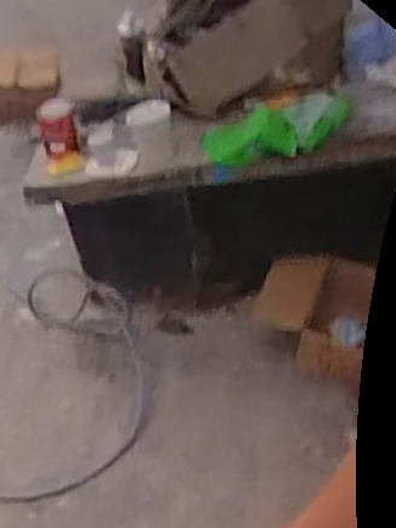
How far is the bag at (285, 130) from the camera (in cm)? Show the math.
Edges: (202, 144), (348, 117)
Actual span ≈ 37.5 cm
Span in the image = √((348 - 202)² + (144 - 117)²) = 148 px
Focal length ≈ 730 px
Distance = focal length · actual span / span in the image = 730 · 37.5 / 148 = 185.0 cm
